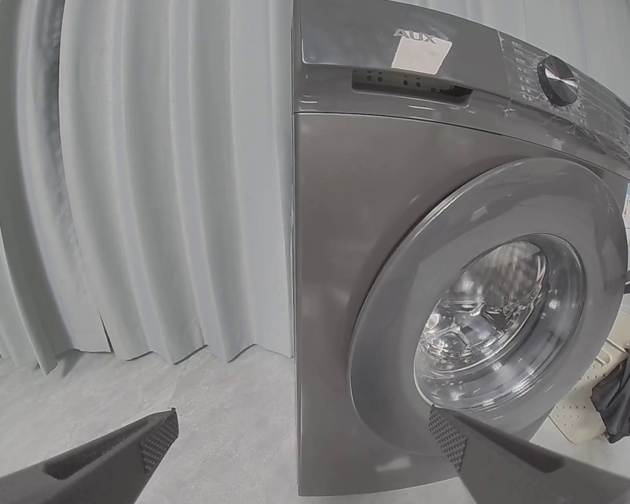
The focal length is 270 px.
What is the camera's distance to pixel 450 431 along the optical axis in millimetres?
78

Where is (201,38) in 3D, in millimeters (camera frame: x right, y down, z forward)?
(-280, -559, 564)

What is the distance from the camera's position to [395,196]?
26.2 centimetres

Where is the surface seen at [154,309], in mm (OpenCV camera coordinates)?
(-514, 177, 763)

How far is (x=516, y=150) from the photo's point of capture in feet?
0.81

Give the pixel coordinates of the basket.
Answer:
(594, 377)

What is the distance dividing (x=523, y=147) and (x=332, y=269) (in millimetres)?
252

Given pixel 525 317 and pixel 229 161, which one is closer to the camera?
pixel 525 317

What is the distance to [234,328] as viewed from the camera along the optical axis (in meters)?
0.85

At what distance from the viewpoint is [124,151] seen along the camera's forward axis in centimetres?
61.4

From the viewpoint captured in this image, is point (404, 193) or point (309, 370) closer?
point (404, 193)

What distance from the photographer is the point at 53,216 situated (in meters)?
0.62

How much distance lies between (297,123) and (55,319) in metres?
1.09

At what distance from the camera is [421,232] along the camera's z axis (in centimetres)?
23.7

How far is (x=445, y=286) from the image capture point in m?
0.28

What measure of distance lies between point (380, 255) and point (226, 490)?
2.048ft

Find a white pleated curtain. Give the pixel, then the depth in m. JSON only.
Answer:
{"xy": [143, 140], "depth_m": 0.638}

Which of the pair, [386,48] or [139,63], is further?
[139,63]

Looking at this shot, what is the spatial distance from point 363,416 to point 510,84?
0.42m
